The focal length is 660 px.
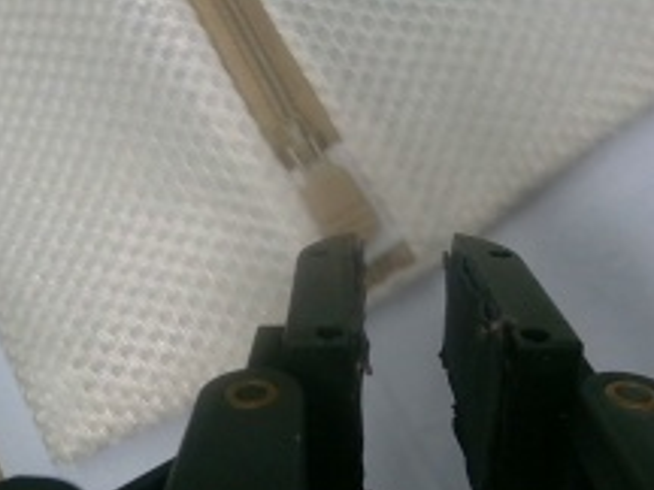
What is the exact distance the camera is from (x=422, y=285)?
0.15 metres

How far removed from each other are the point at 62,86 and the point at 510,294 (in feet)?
0.40

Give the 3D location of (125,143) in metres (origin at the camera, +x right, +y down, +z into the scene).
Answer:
(-0.046, -0.023, 0.153)

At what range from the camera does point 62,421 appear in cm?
13.4

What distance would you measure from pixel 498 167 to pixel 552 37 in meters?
0.04

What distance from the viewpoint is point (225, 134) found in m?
0.15

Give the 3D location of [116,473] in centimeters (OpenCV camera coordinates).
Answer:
(-4.1, 4.5, 12.9)

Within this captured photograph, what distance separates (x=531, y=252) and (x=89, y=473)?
0.11 meters

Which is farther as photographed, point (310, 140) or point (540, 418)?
point (310, 140)

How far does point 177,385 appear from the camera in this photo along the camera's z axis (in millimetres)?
131

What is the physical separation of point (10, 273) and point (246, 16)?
0.08 m

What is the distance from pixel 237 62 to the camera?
15.5 centimetres

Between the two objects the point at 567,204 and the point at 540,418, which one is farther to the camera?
the point at 567,204

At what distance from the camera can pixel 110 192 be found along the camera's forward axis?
0.15 metres

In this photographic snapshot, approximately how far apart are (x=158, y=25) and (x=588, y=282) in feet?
0.38

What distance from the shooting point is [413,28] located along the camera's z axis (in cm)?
15.5

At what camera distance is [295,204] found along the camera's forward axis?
0.478ft

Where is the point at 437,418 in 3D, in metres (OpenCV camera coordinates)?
(0.024, 0.038, 0.142)

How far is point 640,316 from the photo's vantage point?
146 millimetres

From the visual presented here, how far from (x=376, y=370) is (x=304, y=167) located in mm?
48

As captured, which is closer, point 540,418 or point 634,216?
point 540,418
